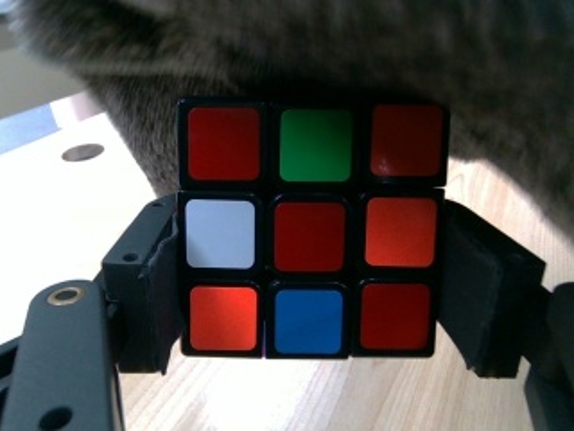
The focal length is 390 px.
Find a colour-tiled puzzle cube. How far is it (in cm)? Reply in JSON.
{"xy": [311, 198], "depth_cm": 8.9}
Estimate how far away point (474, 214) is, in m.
0.09
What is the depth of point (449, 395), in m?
0.20
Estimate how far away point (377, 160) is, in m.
0.09
